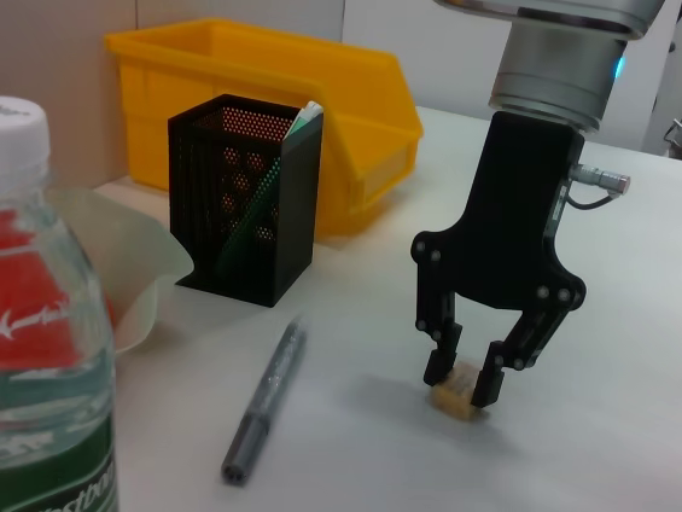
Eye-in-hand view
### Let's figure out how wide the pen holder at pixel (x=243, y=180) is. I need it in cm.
9.4 cm

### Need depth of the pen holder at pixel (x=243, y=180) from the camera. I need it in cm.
42.9 cm

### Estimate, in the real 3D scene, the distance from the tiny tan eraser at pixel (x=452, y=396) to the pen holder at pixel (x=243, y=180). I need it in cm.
17.1 cm

